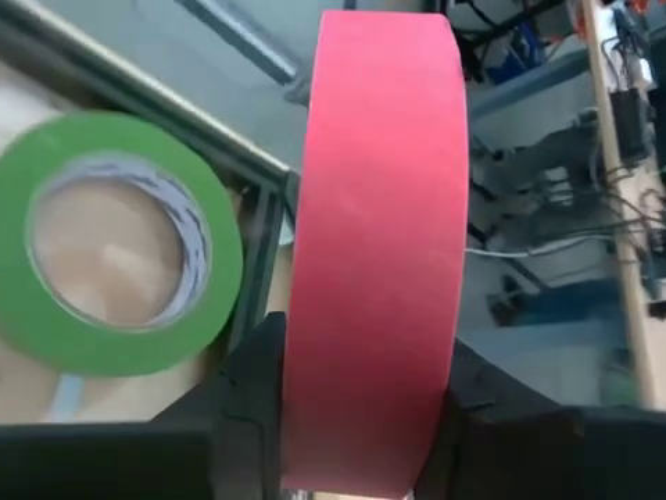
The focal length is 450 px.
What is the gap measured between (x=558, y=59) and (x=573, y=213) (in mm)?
707

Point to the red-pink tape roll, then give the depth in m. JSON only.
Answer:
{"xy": [378, 236], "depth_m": 0.069}

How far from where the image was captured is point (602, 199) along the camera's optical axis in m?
1.514

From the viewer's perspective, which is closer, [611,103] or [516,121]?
[611,103]

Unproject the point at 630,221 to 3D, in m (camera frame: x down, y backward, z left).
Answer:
(-0.087, -1.462, -0.907)

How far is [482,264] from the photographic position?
233.3 centimetres

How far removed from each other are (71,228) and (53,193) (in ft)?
0.057

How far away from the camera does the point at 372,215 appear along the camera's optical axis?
0.069m

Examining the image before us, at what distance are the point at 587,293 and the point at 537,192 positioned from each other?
56.5cm

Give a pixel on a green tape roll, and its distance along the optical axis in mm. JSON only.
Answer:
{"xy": [103, 247], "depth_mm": 210}

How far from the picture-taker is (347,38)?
84 millimetres

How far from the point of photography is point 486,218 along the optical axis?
251.1 centimetres

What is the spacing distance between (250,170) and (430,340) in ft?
0.714

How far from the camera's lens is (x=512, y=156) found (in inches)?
99.11

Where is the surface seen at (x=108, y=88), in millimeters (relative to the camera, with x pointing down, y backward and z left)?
(-81, -215, 112)

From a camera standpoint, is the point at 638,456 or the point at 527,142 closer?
the point at 638,456

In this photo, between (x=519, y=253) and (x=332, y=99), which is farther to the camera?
(x=519, y=253)

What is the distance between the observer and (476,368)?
0.077 m

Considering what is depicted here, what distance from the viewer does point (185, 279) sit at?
0.770 feet
